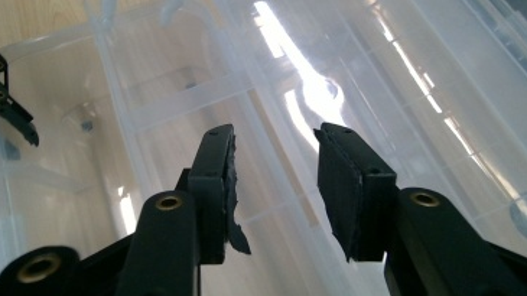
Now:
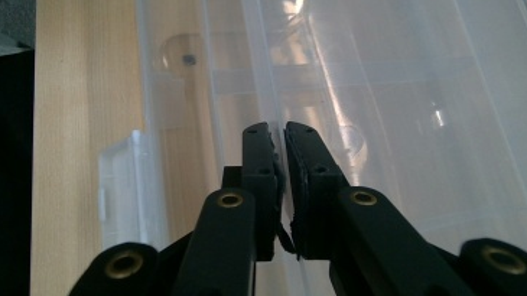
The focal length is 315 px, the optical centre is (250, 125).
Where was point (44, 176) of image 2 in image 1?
out of view
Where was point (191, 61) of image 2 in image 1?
[88, 127]
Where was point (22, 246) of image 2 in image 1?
out of view
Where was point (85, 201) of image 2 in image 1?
hidden
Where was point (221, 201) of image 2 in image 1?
on the gripper
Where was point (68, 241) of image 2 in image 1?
out of view
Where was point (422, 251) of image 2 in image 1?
on the gripper
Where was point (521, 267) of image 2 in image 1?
on the gripper
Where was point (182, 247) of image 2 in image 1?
on the gripper
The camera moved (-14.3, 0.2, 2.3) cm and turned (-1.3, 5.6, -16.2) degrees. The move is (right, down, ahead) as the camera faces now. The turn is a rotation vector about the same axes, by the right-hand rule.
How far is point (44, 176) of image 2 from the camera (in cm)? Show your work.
Same point in image 1: out of view, so can't triangulate
Depth ≈ 24.0 cm
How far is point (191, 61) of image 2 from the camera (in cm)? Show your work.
Same point in image 1: (88, 127)
Lens distortion: small
Corrected for the turn = (88, 127) rotated by (1.3, -5.6, 16.2) degrees = (54, 67)
Disparity in x = 54 - 191 = -137 px
Pixels from centre = 54 - 250 = -196 px
Depth = (focal length · move right - pixels from centre · move ahead) / disparity = (315 · (-14.3) - (-196) · 2.3) / (-137) = (-4504.5 - (-450.8)) / (-137) = -4053.7 / (-137) = 29.6 cm
